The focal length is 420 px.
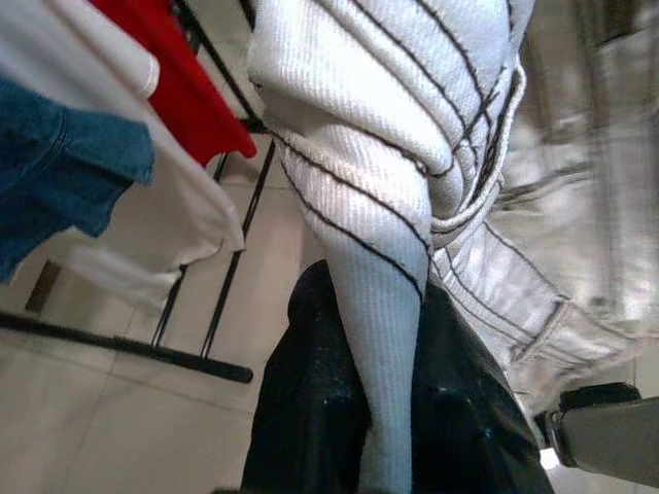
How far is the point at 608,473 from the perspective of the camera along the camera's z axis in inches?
16.59

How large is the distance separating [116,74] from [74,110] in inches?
3.82

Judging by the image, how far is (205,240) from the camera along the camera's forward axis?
0.946 meters

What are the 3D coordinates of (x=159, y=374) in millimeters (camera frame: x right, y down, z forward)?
(-395, 288, 947)

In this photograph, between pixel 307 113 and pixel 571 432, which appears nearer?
pixel 307 113

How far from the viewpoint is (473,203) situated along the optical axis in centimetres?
8.4

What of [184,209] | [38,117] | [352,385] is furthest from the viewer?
[184,209]

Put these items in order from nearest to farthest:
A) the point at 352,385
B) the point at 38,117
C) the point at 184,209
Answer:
1. the point at 352,385
2. the point at 38,117
3. the point at 184,209

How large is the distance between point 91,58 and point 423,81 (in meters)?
0.597

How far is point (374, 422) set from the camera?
56 millimetres

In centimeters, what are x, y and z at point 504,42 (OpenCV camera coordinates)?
(2.8, -3.3, 6.8)

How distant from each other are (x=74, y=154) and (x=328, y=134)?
52.3cm

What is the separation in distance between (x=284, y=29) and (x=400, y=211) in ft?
0.103

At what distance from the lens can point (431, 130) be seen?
6.2cm

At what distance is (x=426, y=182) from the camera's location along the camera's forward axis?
0.209 ft

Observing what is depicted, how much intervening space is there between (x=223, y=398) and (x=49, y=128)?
2.049 feet

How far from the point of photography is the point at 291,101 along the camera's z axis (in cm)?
6.4

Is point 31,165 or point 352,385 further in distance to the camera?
point 31,165

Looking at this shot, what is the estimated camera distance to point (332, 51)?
0.059 m

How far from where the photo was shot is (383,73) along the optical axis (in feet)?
0.197

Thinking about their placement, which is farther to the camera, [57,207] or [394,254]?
[57,207]

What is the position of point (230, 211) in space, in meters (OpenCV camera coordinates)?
(-0.215, -0.074, 0.877)

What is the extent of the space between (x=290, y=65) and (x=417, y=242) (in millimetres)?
31
